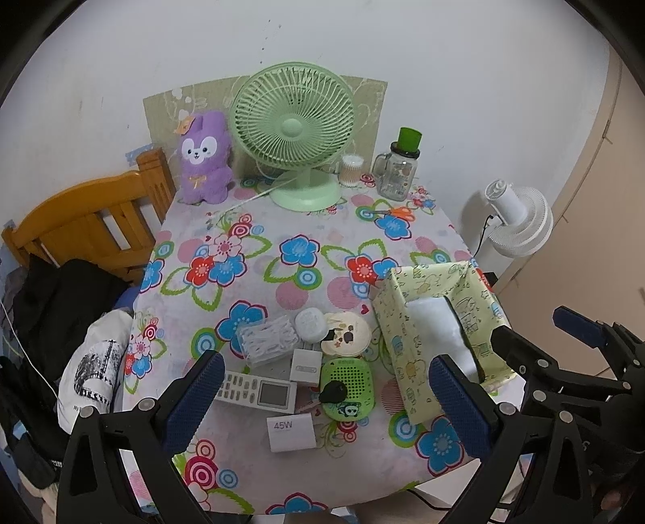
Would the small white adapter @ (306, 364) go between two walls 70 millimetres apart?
yes
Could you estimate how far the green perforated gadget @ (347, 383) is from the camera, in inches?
13 inches
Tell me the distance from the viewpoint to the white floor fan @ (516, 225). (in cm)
65 centimetres
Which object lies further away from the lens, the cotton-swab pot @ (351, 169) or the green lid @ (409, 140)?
the cotton-swab pot
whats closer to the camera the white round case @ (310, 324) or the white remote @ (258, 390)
the white remote
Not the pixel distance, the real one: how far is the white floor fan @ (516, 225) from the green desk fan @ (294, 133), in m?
0.77 metres
